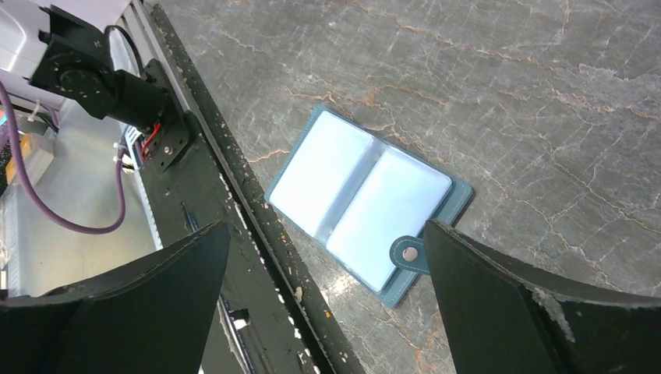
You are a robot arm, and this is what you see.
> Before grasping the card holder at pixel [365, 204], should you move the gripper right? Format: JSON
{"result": true}
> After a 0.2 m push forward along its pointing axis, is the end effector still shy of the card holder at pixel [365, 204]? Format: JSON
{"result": false}
